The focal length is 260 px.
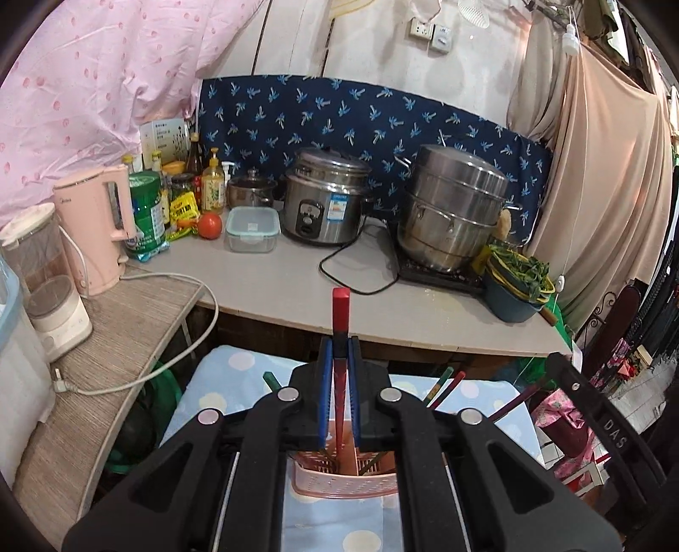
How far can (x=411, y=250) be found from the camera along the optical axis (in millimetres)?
694

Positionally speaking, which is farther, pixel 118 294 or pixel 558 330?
pixel 558 330

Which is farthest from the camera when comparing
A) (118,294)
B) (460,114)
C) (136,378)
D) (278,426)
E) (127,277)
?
(460,114)

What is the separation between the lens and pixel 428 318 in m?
0.576

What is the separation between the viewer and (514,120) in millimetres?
772

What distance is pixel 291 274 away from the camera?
0.616 metres

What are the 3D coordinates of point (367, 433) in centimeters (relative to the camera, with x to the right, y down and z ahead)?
(0.8, 4.4, 6.3)

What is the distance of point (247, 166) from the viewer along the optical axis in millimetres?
921

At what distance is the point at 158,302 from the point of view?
40.2 centimetres

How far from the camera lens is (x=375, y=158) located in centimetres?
85.9

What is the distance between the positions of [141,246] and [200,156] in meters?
0.411

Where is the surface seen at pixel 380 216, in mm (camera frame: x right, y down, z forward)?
(164, -237, 1023)

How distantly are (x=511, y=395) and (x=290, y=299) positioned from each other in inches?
21.12

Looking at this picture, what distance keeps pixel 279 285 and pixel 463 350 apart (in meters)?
0.436

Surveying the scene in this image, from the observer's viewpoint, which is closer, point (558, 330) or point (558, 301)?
point (558, 330)

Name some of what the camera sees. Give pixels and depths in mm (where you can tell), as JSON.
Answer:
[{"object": "steel steamer pot", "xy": [454, 208], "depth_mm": 572}, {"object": "pink perforated utensil holder", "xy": [344, 482], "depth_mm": 200}, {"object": "pink kettle", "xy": [100, 225]}, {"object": "grey counter", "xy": [276, 280], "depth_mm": 583}, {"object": "red chopstick", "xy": [340, 310]}, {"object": "rice cooker", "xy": [325, 204], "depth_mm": 664}]

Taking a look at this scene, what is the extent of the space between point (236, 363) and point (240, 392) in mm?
65

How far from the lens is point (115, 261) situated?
0.392 metres
